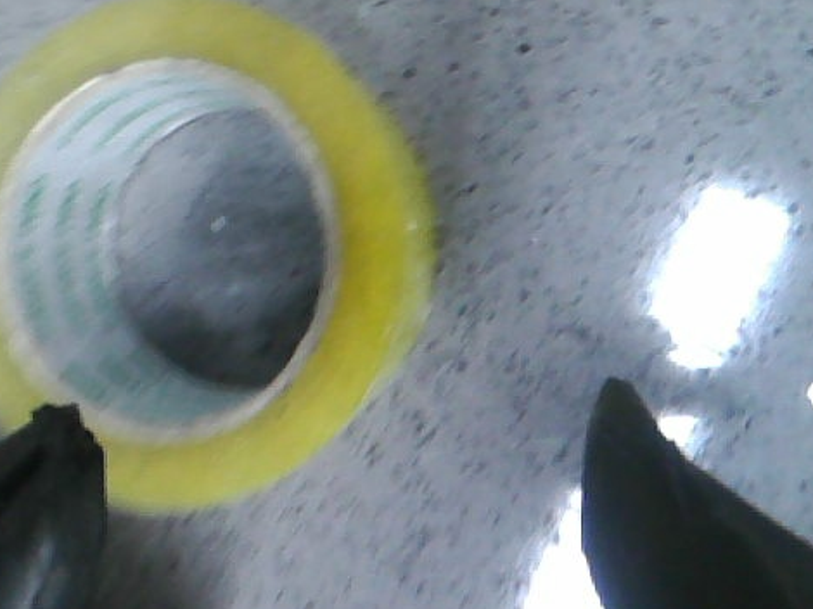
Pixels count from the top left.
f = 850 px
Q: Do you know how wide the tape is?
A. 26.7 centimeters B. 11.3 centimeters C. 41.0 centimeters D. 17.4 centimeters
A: B. 11.3 centimeters
